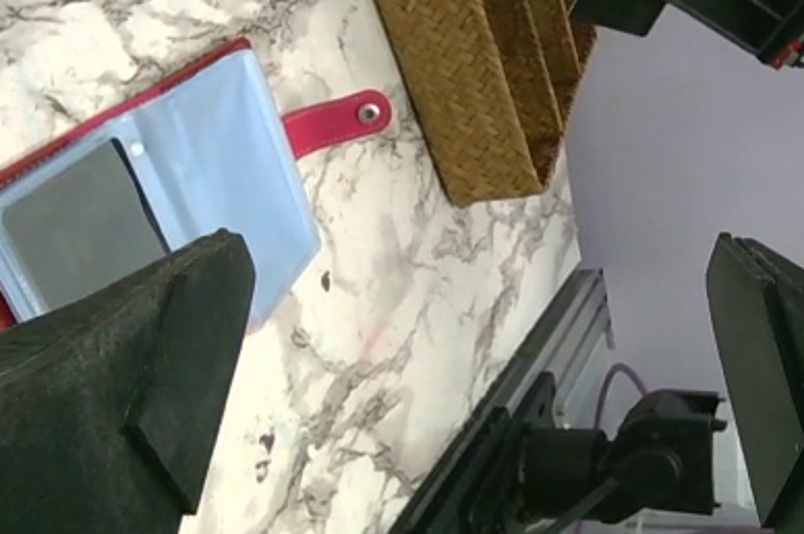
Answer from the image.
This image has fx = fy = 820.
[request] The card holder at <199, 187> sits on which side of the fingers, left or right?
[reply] left
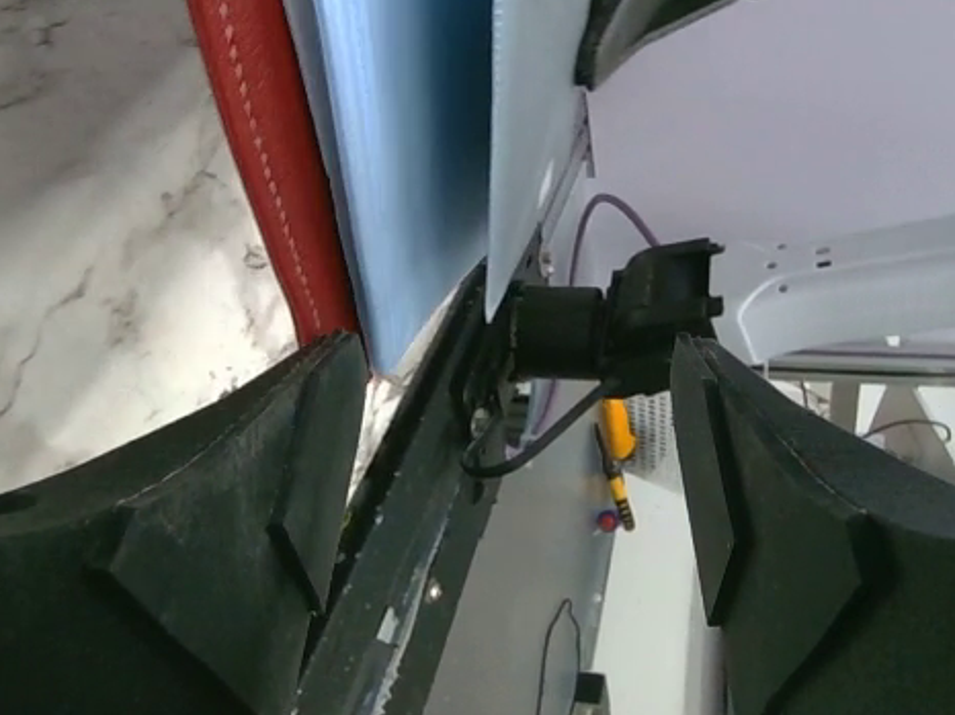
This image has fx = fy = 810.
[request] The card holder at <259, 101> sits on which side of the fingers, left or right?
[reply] left
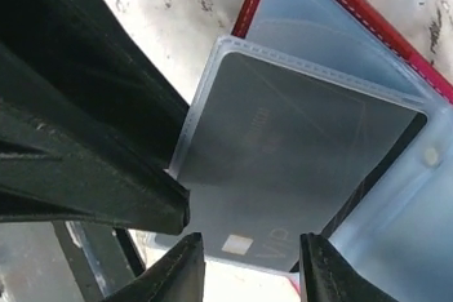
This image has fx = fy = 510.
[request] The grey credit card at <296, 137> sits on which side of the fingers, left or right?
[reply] right
